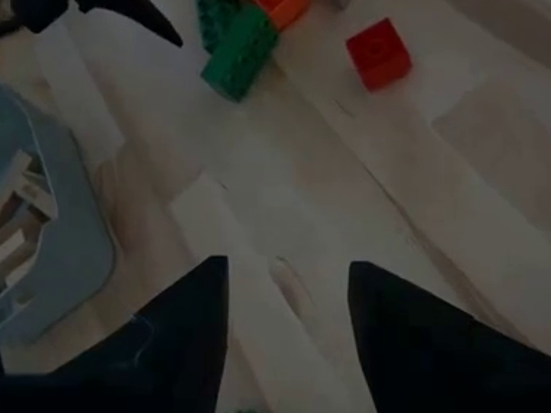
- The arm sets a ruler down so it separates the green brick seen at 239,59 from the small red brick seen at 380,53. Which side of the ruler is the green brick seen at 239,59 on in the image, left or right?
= left
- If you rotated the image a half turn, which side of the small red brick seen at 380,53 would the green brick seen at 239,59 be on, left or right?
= right
